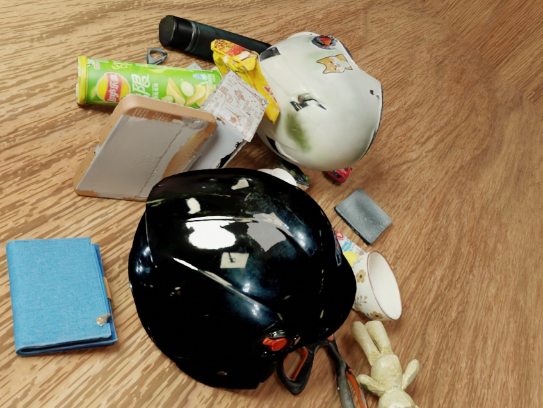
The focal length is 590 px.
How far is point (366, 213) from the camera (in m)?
1.130
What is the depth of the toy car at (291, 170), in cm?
106.6
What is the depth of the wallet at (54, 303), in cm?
64.5
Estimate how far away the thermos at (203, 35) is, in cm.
119.3
